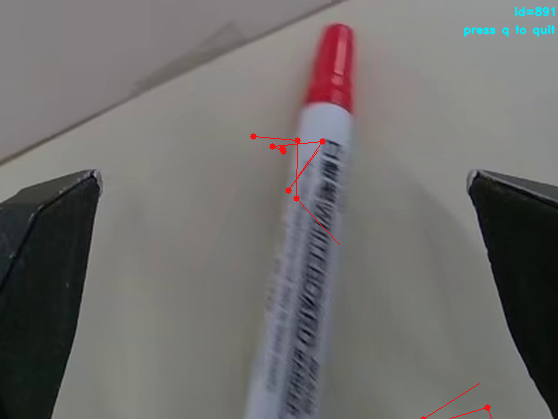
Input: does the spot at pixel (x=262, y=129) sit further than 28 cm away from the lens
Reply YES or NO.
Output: NO
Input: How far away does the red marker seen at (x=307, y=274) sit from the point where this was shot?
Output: 12.5 cm
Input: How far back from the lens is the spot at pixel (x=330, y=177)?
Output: 13.5 cm
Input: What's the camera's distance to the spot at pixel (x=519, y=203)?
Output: 9.1 cm
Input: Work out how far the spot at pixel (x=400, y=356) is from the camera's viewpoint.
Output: 12.1 cm
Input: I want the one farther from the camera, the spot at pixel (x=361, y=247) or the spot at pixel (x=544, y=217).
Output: the spot at pixel (x=361, y=247)
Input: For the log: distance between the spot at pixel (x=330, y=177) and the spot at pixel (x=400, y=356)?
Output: 4.3 cm
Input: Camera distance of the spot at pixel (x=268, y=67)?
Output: 16.2 cm
